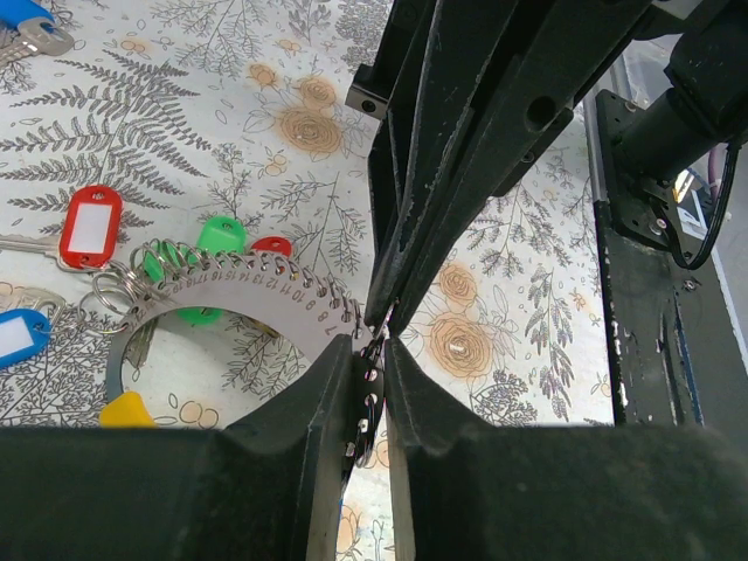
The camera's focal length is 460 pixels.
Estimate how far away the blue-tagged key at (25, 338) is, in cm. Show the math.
True span ≈ 2.1 cm
Edge pixels: (25, 309), (25, 359)
Span in the image = 359 - 309 = 50 px
Depth = focal length × true span / span in the image = 460 × 2.1 / 50 = 19.3 cm
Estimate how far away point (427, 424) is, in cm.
7.8
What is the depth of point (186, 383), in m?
0.199
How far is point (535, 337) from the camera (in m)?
0.284
